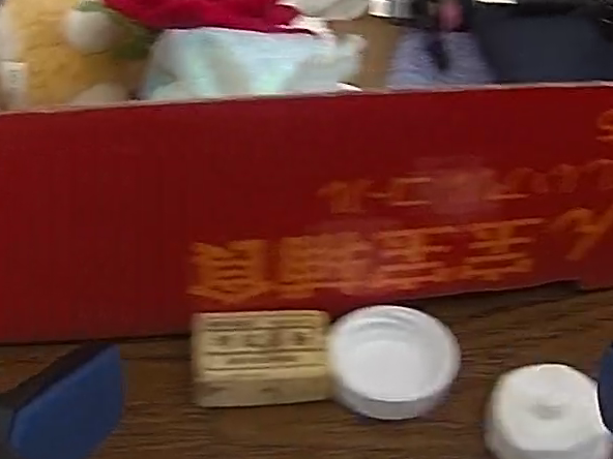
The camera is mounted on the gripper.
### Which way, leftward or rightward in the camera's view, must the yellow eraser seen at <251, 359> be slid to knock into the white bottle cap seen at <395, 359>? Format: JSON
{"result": "rightward"}

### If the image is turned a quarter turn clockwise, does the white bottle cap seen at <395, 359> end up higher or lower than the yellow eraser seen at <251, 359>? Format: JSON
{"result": "lower"}

